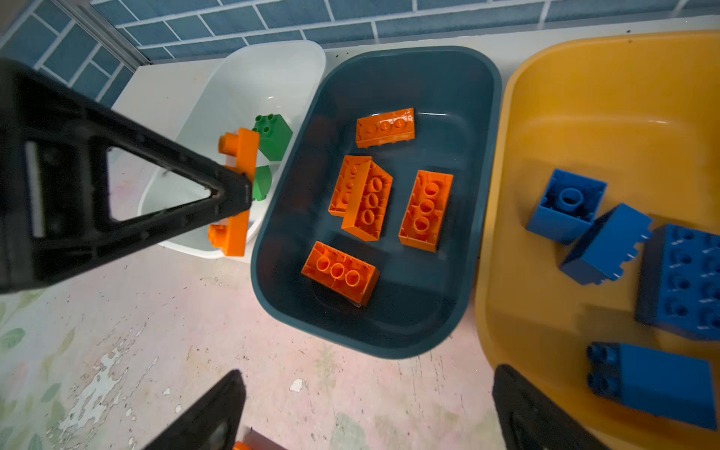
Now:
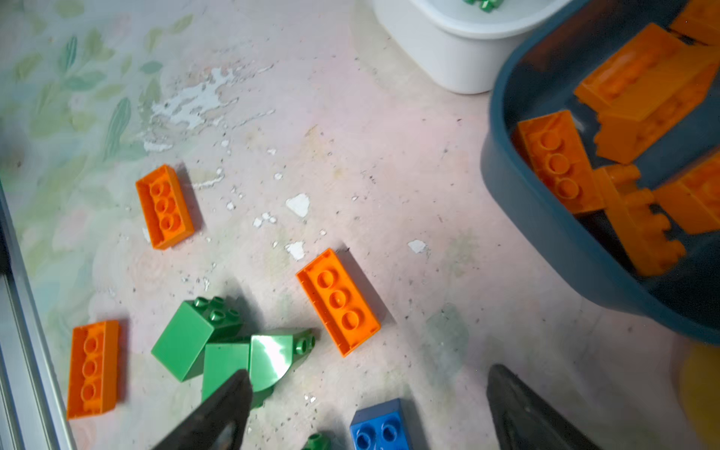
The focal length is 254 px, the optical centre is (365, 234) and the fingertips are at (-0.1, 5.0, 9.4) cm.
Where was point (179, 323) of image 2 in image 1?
out of view
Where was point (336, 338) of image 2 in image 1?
out of view
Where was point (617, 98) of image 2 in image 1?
[348, 202]
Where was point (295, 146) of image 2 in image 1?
[182, 374]
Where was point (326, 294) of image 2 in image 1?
out of view
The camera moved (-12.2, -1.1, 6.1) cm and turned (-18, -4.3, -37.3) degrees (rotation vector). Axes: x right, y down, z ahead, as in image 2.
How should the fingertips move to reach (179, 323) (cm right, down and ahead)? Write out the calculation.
In image 1: out of view, so can't triangulate
Estimated depth ≈ 17.3 cm
Right of the camera ≈ -12.8 cm
Down from the camera ≈ 5.7 cm
Offset = (right, down, depth) - fingertips = (-12.8, 5.7, 17.3) - (-0.1, 5.0, 9.4) = (-12.7, 0.7, 7.9) cm
Would the fingertips close on that exact spot? no
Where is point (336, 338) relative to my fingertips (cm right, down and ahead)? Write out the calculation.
In image 1: out of view, so can't triangulate
Estimated depth ≈ 17.4 cm
Right of the camera ≈ -2.0 cm
Down from the camera ≈ 6.6 cm
Offset = (right, down, depth) - fingertips = (-2.0, 6.6, 17.4) - (-0.1, 5.0, 9.4) = (-1.9, 1.6, 8.0) cm
Would the fingertips close on that exact spot? no
